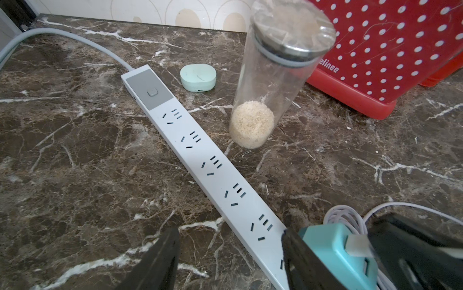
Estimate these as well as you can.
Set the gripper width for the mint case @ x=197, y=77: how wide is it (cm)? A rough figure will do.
Around 6 cm across.
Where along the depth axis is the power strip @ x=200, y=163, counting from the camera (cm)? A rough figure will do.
Depth: 19 cm.
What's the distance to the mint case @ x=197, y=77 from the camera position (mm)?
261 mm from the camera.
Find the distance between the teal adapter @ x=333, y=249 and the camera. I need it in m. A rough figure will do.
The teal adapter @ x=333, y=249 sits about 0.11 m away.
